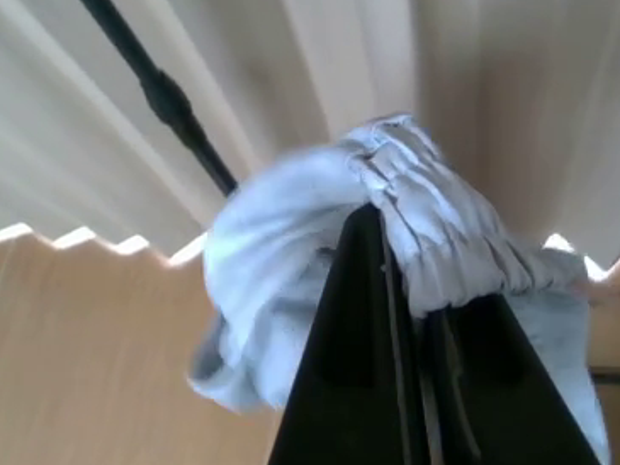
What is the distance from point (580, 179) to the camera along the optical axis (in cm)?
85.4

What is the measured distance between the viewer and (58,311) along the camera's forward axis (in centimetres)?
130.2

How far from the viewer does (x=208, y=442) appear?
110.1cm

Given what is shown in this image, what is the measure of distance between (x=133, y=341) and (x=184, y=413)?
0.659 ft

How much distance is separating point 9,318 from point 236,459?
0.653 metres

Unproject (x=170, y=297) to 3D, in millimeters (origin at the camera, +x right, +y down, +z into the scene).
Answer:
(-301, 142, 1233)

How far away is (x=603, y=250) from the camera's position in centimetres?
105.4

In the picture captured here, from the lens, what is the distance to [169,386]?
1161 millimetres

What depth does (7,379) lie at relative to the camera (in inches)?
50.11

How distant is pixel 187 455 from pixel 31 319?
0.506m

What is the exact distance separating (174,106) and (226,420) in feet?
2.497

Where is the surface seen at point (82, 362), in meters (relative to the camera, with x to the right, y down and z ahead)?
(-0.491, 0.282, 1.236)

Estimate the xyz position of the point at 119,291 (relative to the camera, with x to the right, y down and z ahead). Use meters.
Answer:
(-0.423, 0.131, 1.277)

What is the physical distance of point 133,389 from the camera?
3.874 ft

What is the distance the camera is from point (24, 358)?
4.201ft

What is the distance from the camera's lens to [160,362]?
118.5 centimetres

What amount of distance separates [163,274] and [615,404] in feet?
3.195
